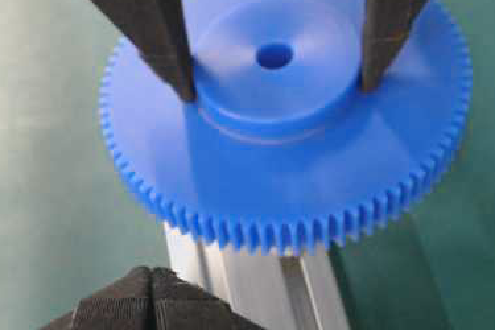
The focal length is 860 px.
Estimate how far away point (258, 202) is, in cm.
20.2
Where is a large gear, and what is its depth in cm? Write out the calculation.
Pixel: (289, 160)
Endpoints: (120, 174), (460, 33)
Apparent size = sqrt((460 - 120)^2 + (174 - 33)^2) = 368 px
True size: about 9.1 cm
Depth = focal length * true size / apparent size = 860 * 9.1 / 368 = 21.3 cm
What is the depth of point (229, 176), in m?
0.207
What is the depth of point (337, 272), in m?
0.347
